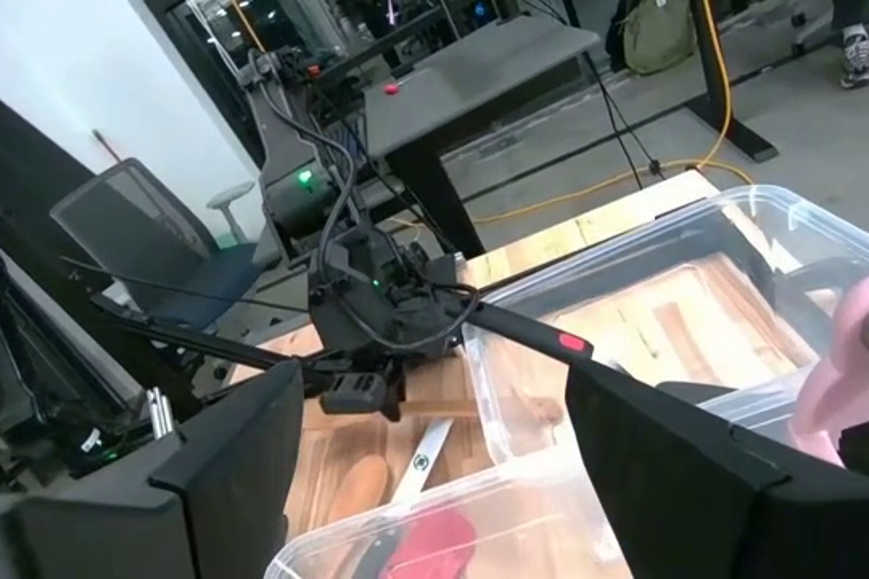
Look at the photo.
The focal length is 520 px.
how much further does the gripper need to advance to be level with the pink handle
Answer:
0.056 meters
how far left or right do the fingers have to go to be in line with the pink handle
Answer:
Right by 0.145 meters
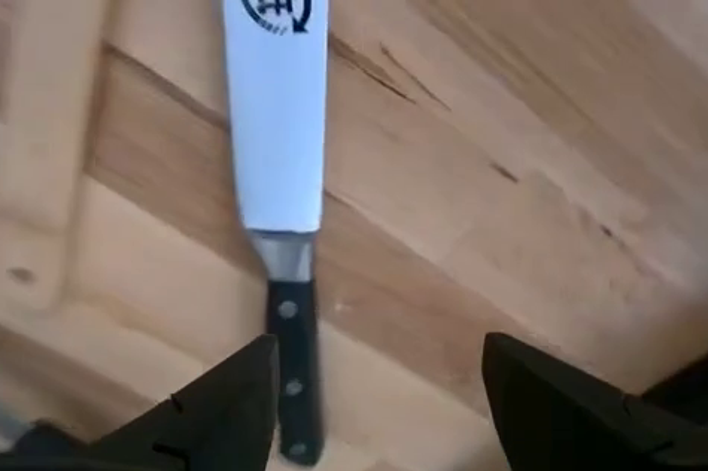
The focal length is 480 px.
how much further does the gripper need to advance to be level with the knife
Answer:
0.037 meters
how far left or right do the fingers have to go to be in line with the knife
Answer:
Left by 0.027 meters
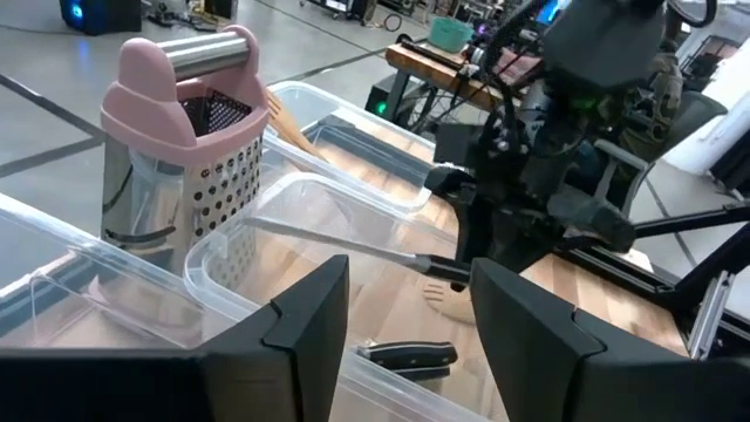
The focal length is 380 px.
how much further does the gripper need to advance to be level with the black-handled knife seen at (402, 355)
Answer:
0.209 meters
